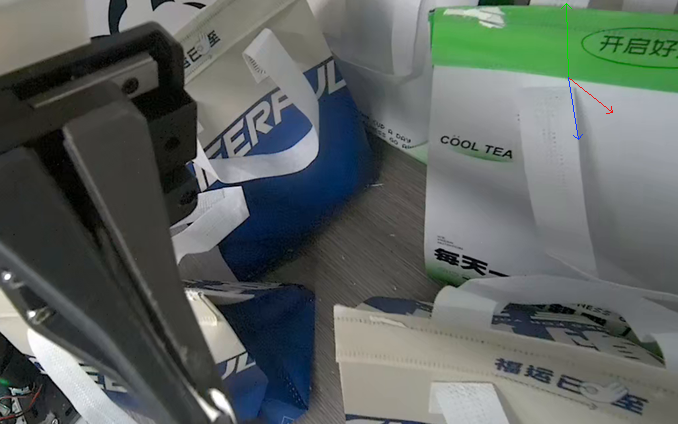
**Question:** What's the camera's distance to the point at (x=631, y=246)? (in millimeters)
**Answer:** It's roughly 280 millimeters from the lens.

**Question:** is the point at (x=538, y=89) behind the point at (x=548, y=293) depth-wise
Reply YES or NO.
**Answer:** NO

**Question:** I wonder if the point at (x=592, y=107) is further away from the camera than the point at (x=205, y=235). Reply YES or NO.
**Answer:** NO

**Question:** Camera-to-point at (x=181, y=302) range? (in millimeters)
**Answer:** I'd say 104 millimeters.

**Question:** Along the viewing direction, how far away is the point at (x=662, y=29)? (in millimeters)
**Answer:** The camera is 222 millimeters from the point at (x=662, y=29).

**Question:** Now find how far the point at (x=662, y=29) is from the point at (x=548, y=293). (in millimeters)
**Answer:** Roughly 141 millimeters in a straight line.

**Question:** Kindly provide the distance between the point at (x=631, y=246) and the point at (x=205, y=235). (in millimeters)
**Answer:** I get 270 millimeters.

